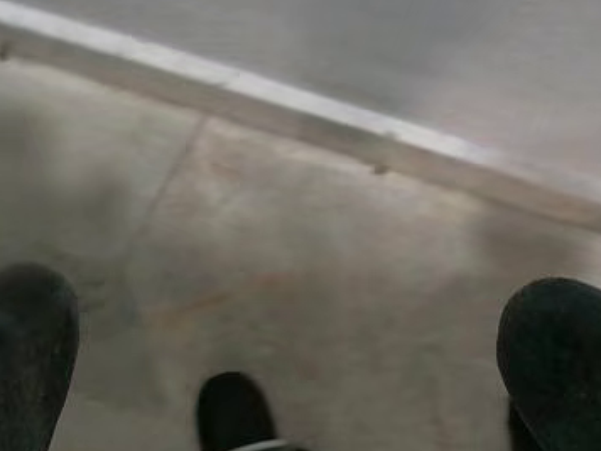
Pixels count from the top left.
> Checking: how far is the baseboard at <208, 85> from my camera right now, in centimeters?
59.2 cm
> the depth at the stone floor at <257, 264>, in centimeters?
62.6 cm
> How far is pixel <333, 70> from where the picture was taken, in centimeters?
50.9 cm
> At what distance from the camera does pixel <370, 266> appear, in centimeters?
63.4 cm
> Out of pixel <276, 117> and pixel <476, 102>, which is closer in?
pixel <476, 102>
> Is it more than 100 cm from the camera to pixel <360, 301>?
nope
> How far does pixel <360, 301> sit from the stone floor at <257, 264>, in centimeters?
10.1 cm
